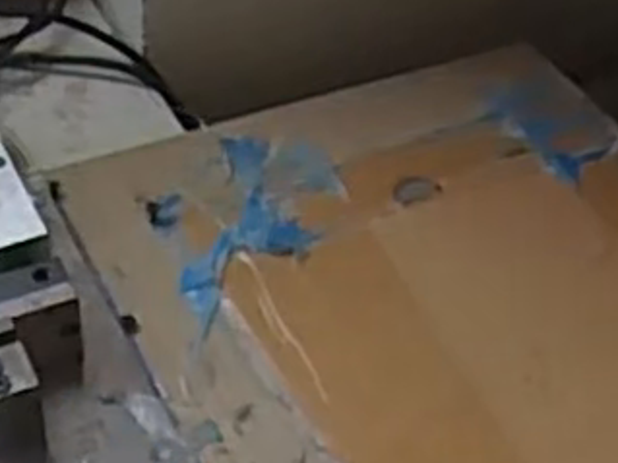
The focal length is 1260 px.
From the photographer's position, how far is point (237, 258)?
0.628m

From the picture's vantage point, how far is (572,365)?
599 millimetres

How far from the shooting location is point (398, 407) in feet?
1.880

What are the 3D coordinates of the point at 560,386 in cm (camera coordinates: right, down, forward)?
(10.8, 6.9, 59.0)

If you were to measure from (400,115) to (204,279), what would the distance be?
0.172 m

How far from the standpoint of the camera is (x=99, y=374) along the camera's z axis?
56.4 centimetres

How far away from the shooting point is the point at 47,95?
72.5 cm

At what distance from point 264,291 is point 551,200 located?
16.4 centimetres

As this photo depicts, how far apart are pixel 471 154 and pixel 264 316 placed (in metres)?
0.168

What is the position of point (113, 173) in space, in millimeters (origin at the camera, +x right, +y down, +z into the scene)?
(-104, -31, 667)

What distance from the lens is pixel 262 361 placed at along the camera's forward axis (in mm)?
583

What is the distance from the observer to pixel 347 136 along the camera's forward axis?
27.89 inches

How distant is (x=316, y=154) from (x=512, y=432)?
0.194 metres

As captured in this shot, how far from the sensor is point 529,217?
2.208 ft

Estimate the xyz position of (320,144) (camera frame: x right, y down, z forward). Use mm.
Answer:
(5, -47, 697)

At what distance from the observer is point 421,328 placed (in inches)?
24.02
